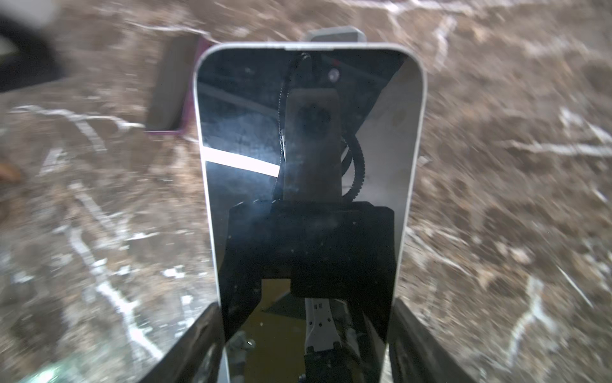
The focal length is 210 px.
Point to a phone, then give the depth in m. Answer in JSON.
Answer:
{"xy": [308, 166], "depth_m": 0.074}

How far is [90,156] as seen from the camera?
0.31 m

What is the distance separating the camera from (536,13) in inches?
9.26

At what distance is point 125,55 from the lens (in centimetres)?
34.6

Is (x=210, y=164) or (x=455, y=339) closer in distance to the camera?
(x=210, y=164)

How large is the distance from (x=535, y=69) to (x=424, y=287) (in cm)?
24.0

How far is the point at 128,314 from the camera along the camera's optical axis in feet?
0.78

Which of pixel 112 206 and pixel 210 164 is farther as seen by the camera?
pixel 112 206

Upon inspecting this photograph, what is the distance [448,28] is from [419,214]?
21.1 cm

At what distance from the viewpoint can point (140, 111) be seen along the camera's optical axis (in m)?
0.31

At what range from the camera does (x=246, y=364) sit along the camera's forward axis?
3.25 inches

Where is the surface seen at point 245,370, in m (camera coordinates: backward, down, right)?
(-0.082, 0.065, -0.023)

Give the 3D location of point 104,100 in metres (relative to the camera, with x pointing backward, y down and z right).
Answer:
(-0.330, -0.129, -0.313)

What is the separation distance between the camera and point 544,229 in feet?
0.60

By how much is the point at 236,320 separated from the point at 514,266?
0.23m

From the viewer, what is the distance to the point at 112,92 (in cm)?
33.1

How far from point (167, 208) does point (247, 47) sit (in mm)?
256

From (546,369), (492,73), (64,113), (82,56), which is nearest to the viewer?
(546,369)
